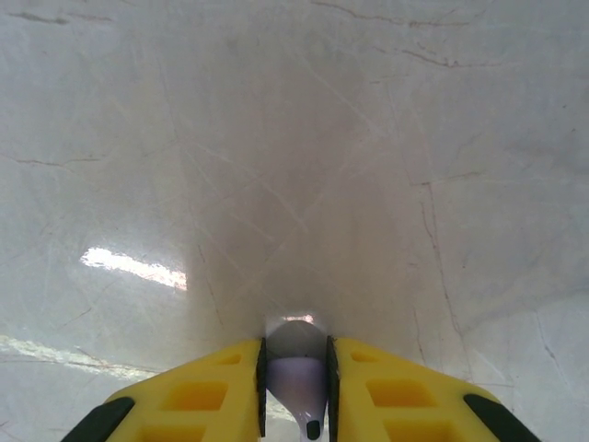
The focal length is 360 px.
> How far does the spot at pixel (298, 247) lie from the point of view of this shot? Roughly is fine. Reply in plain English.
I'd estimate 3 inches.
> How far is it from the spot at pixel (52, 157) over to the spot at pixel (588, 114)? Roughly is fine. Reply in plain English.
4 inches or so.
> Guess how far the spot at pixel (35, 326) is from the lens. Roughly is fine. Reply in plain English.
That's 4 inches.
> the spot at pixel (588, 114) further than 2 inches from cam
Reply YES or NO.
YES
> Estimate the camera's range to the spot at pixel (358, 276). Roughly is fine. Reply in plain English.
It's about 3 inches away.
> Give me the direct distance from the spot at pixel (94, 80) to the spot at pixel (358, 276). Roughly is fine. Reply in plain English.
About 3 inches, straight-line.
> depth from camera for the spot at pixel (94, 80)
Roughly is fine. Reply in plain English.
Roughly 3 inches from the viewpoint.
